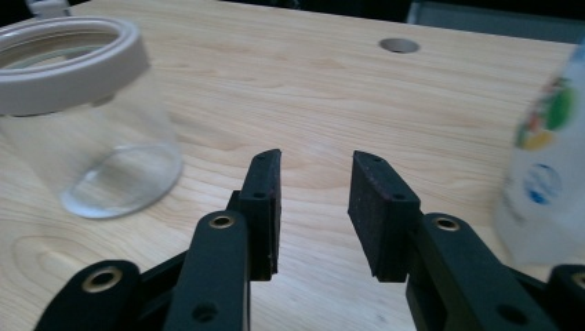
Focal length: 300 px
[request] Is the spot at <547, 36> more distant from the camera than 2000 millimeters?
[reply] No.
[request] How much farther away does the spot at <138, 32> sit than the spot at <465, 247>?
[reply] It's 92 millimeters farther away.
[request] Is the spot at <72, 235> more in the foreground than the spot at <278, 284>?
[reply] No.
